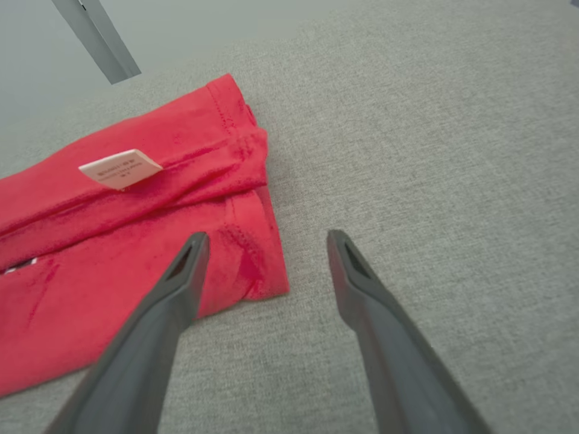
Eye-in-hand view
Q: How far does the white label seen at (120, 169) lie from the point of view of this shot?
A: 13.8 centimeters
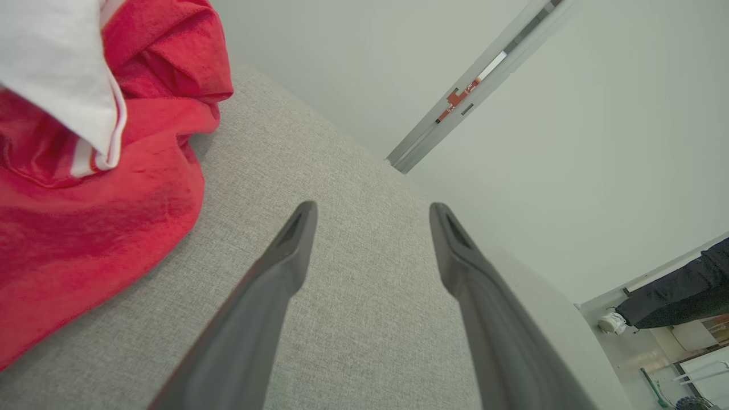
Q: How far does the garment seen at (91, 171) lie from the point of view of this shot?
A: 13.0 centimeters
